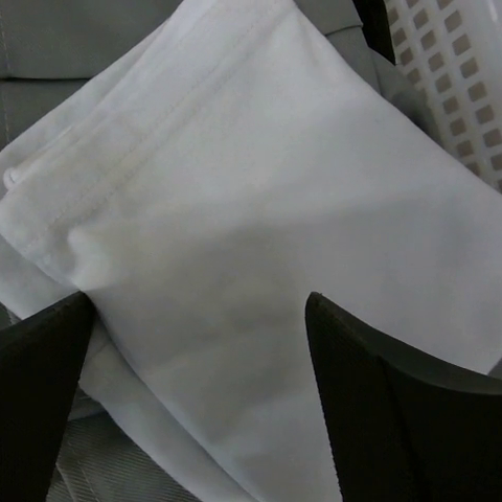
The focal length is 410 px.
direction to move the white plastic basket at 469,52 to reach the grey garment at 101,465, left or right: left
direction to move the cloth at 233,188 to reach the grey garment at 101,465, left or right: left
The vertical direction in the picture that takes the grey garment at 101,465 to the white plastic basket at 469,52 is up.
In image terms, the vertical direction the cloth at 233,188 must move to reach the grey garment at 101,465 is down.
